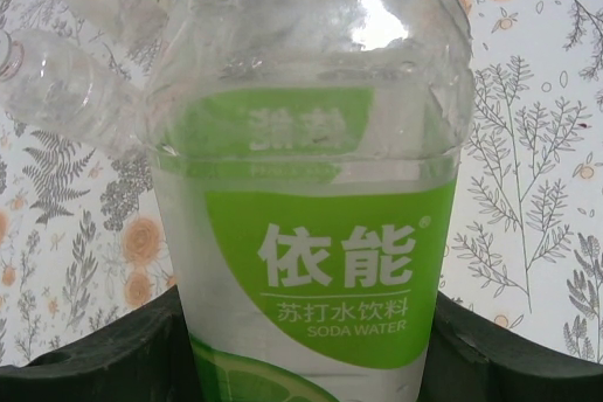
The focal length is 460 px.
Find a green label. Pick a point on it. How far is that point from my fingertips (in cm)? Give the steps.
Where the fingertips would meet: at (309, 274), depth ≈ 14.9 cm
Green label: at (339, 269), depth ≈ 7.8 cm
Forward = object depth - fingertip depth = 7.8 - 14.9 = -7.1 cm
Right of the fingertips ≈ 0.5 cm
Down from the fingertips ≈ -1.0 cm
Distance = √(forward² + right² + down²) = √((-7.1)² + 0.5² + (-1.0)²) = 7.2 cm
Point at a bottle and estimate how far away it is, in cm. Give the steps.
Position in the image: (54, 88)
Edge pixels: (29, 123), (61, 38)
Span in pixels = √((61 - 29)² + (123 - 38)²) = 91 px
Actual span ≈ 6.5 cm
Distance from the camera = focal length × actual span / span in pixels = 460 × 6.5 / 91 = 32.9 cm
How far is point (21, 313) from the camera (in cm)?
43.2
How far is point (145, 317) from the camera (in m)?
0.099
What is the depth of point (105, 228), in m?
0.413
